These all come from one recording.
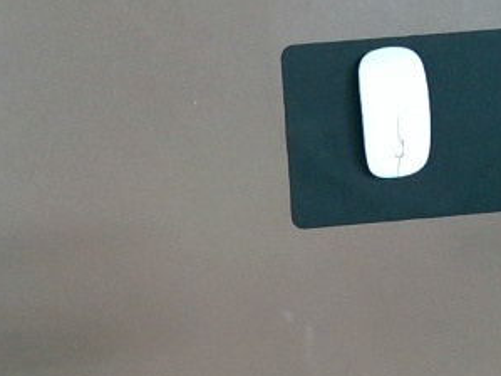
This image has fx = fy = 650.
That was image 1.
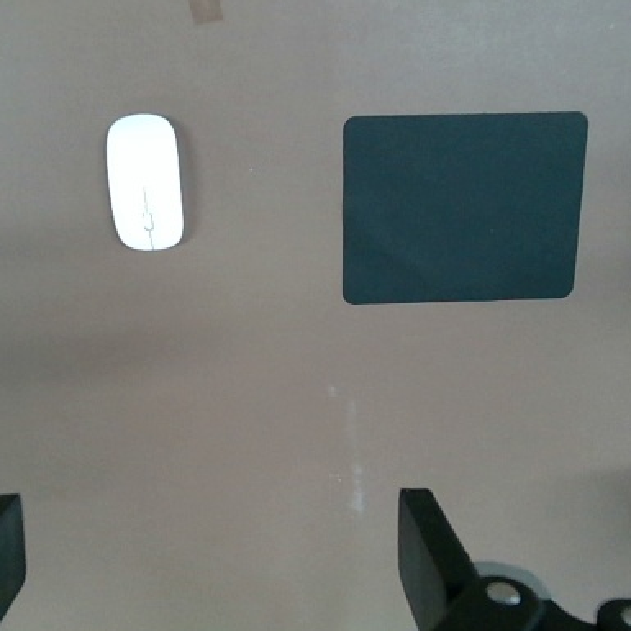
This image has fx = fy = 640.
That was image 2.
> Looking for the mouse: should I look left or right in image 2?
left
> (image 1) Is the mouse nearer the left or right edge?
right
